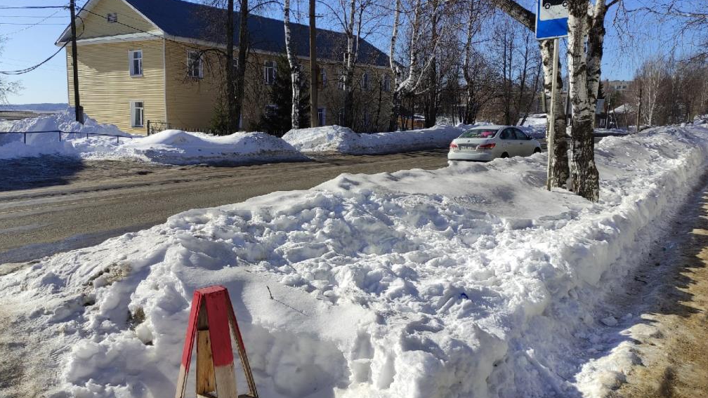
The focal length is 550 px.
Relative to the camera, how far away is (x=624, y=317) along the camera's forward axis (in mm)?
5313

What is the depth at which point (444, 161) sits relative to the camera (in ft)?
65.9

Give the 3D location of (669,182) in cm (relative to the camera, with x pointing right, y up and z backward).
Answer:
(723, 37, -1308)

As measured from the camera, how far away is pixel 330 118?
4044 centimetres

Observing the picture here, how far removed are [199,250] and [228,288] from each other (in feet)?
1.93

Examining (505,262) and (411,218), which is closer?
(505,262)

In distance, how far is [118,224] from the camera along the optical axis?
8.38 m

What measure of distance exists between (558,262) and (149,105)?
98.5 feet

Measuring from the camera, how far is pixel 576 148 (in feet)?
30.9

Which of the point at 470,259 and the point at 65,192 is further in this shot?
the point at 65,192

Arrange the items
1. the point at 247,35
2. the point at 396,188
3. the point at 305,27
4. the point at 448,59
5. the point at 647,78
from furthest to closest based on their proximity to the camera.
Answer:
the point at 647,78
the point at 305,27
the point at 448,59
the point at 247,35
the point at 396,188

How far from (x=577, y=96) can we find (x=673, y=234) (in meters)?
2.70

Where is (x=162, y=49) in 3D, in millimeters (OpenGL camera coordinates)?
(-10625, 8302, -30209)

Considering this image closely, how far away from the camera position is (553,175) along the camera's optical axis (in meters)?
9.70

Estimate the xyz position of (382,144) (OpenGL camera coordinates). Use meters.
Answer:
(1.40, 2.69, -27.65)

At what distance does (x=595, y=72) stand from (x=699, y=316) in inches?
211

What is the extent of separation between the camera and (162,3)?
109ft

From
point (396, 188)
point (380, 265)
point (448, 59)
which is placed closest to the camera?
point (380, 265)

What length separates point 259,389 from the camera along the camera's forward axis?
3.41 meters

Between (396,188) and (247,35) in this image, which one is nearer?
(396,188)

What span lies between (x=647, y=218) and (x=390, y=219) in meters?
5.37

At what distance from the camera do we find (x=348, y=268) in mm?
4614

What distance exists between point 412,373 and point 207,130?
30.7 metres
